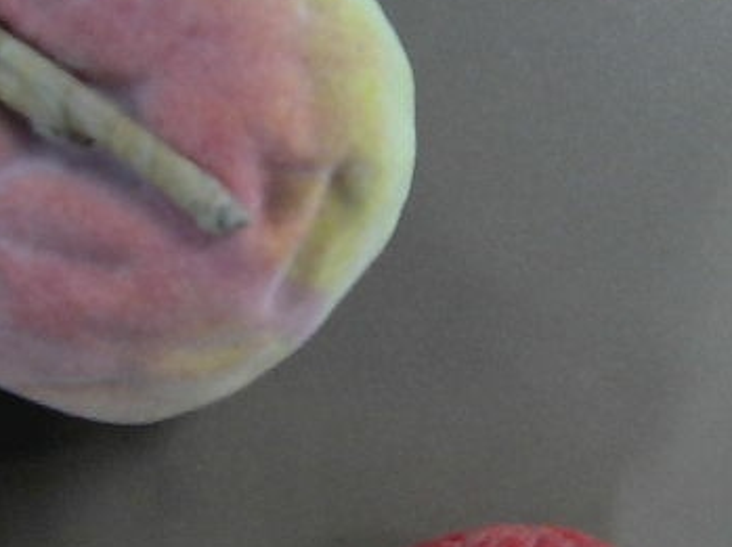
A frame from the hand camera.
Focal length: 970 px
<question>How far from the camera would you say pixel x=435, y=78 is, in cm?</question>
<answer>18.8 centimetres.</answer>
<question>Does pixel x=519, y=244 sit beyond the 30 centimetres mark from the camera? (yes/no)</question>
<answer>No.</answer>
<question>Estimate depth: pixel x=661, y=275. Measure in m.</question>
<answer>0.195 metres.</answer>
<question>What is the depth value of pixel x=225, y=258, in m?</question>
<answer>0.122 metres.</answer>
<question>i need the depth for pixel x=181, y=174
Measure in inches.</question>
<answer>4.7 inches.</answer>
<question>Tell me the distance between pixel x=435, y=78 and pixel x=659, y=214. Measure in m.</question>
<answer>0.053 metres.</answer>
